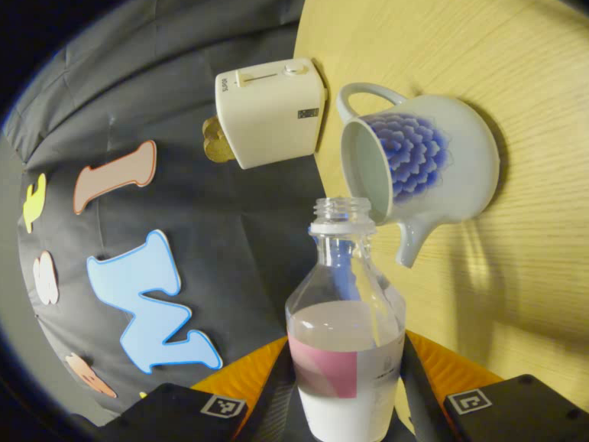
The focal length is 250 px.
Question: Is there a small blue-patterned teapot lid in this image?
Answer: no

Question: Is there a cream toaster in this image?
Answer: yes

